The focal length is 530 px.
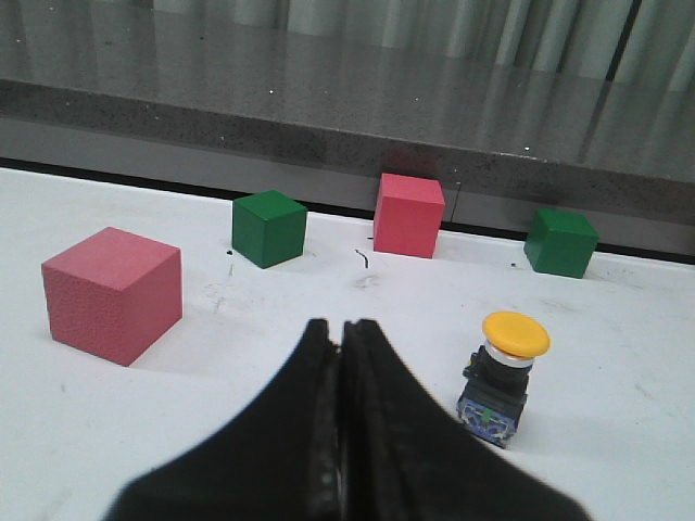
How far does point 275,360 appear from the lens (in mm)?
368

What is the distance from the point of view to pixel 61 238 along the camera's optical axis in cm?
46.7

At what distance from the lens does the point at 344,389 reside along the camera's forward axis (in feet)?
0.362

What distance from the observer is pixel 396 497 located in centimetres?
6.3

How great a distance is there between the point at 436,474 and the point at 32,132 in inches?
24.44

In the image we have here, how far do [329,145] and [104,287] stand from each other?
29.2 centimetres

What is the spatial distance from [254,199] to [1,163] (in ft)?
1.033

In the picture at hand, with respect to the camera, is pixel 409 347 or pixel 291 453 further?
pixel 409 347

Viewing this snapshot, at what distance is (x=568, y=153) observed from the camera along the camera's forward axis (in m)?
0.576

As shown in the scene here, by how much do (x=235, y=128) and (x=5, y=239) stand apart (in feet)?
0.744

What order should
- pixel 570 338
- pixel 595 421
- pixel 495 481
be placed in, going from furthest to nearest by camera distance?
1. pixel 570 338
2. pixel 595 421
3. pixel 495 481

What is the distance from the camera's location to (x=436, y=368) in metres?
0.382

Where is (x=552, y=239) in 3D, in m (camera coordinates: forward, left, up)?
(0.513, -0.195, -0.003)

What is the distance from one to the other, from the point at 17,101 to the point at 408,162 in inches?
15.86

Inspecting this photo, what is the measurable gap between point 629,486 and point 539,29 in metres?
1.010

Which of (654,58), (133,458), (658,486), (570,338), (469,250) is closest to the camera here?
(133,458)

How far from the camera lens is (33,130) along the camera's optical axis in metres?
0.562

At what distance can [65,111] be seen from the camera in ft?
1.798

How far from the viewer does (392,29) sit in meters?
1.093

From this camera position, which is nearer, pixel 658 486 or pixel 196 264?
pixel 658 486

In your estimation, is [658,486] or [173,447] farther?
[658,486]

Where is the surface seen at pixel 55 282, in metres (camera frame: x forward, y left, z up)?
(0.328, 0.179, -0.028)

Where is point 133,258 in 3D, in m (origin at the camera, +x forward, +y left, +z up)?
(0.345, 0.139, -0.014)
